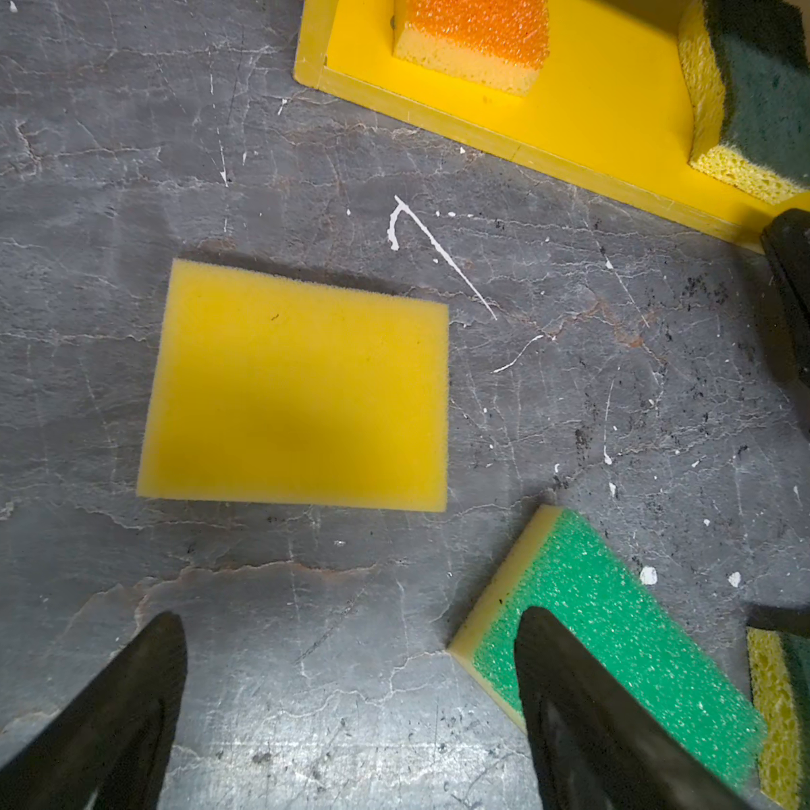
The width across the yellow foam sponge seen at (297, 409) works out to 3 inches.
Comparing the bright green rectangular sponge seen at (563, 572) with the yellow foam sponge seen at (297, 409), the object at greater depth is the bright green rectangular sponge.
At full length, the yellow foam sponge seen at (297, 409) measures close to 4 inches.
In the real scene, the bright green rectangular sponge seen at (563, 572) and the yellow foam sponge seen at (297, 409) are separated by 5 inches, point to point.
